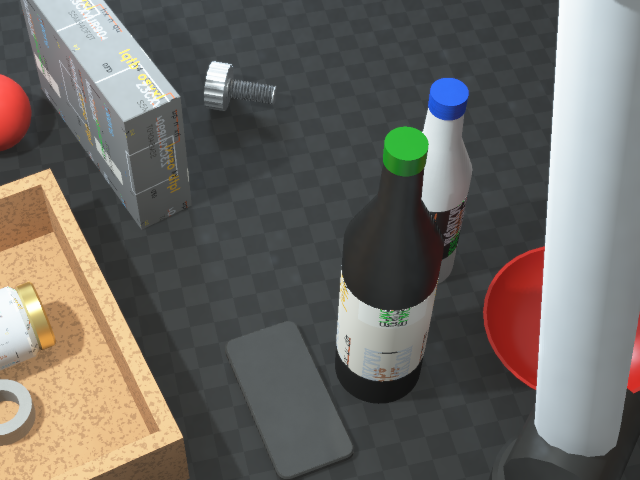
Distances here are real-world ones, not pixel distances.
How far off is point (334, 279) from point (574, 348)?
1.250 ft

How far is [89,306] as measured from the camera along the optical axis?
3.478 feet

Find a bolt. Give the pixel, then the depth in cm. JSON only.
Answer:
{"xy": [230, 88], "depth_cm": 118.9}

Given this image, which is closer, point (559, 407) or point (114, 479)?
point (559, 407)

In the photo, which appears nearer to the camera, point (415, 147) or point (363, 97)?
point (415, 147)

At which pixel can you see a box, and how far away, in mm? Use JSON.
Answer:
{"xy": [113, 103], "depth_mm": 1004}

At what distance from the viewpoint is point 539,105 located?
4.019 feet

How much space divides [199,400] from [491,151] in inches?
15.68

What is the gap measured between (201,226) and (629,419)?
45.1 centimetres

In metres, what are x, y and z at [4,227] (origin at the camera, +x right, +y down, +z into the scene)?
(-0.288, -0.011, 1.073)

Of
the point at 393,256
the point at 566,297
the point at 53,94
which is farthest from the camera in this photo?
the point at 53,94

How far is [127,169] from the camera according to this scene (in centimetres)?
105.7

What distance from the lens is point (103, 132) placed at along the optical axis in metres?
1.072

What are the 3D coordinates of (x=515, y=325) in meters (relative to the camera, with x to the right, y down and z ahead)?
(0.176, 0.077, 1.058)

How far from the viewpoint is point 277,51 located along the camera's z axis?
126.1cm

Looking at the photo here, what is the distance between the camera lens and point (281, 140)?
46.77 inches

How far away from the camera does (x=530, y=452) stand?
0.846m

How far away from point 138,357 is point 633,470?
423 millimetres

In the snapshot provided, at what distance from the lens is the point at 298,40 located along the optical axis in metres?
1.272
